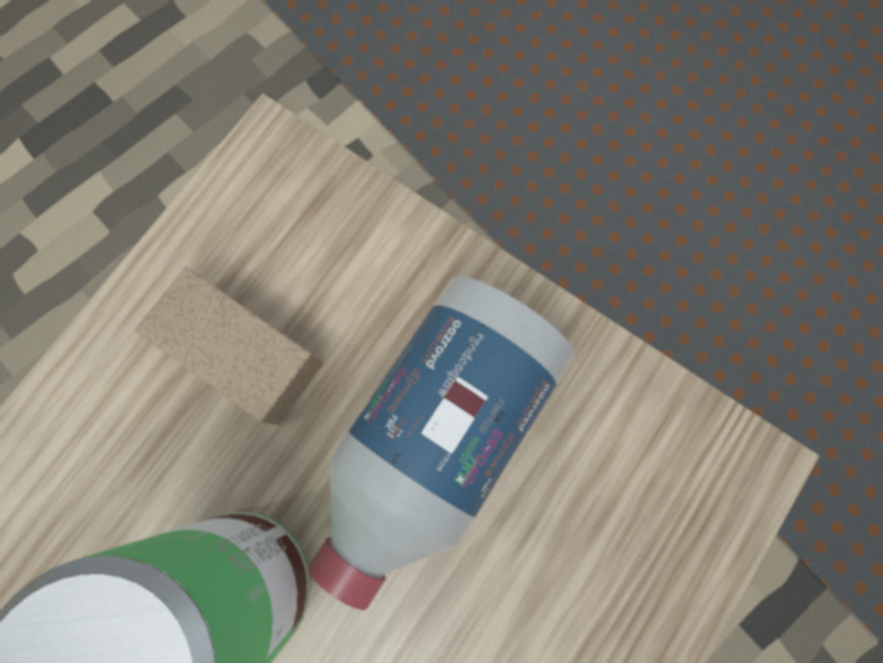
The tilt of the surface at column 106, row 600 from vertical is 90°.
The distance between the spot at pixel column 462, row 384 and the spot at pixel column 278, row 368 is 8.9 centimetres.
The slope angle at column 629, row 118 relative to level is 0°.
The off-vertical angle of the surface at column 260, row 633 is 0°.
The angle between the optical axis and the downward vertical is 11°.
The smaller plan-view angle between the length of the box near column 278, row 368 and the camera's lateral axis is 34°.
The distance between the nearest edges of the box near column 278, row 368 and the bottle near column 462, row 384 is 3.4 centimetres.
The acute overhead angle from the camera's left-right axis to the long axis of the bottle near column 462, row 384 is 57°.
